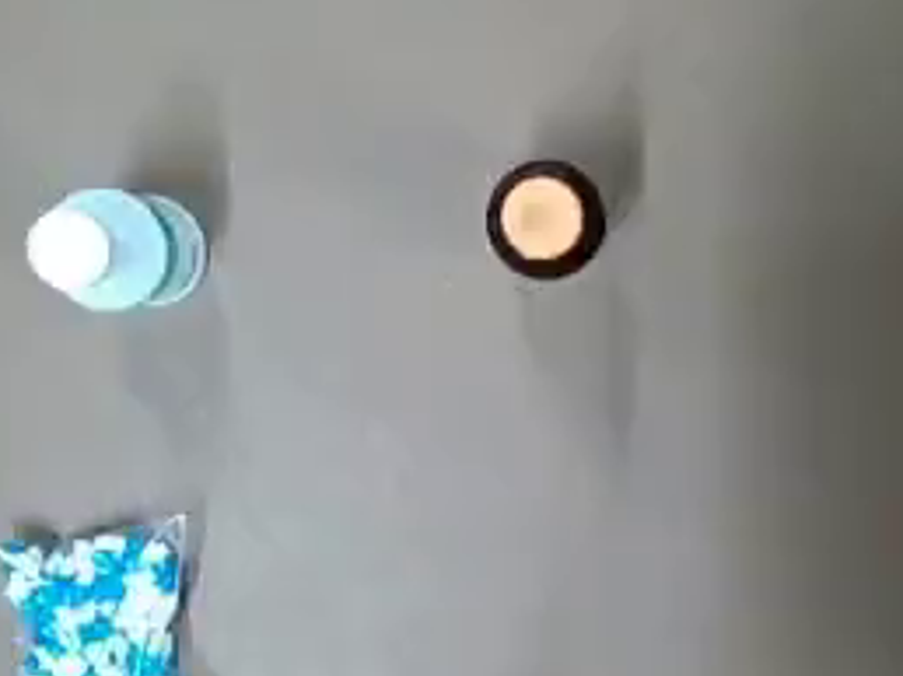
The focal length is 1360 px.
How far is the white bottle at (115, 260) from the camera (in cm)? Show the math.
Physical size: about 4.4 cm
Edges: (115, 190), (115, 309)
Size in the image = 309 - 190 = 119 px
Distance = focal length * physical size / size in the image = 1360 * 4.4 / 119 = 50.3 cm
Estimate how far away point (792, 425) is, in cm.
59.2
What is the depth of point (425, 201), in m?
0.57
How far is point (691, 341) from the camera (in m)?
0.58
